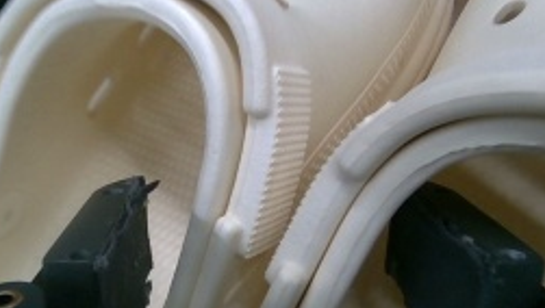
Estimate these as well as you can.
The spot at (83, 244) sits 7 cm from the camera.
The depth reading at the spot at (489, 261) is 7 cm.
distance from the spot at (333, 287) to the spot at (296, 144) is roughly 3 cm
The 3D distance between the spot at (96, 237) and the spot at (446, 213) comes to 6 cm.
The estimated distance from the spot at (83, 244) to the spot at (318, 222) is 4 cm.
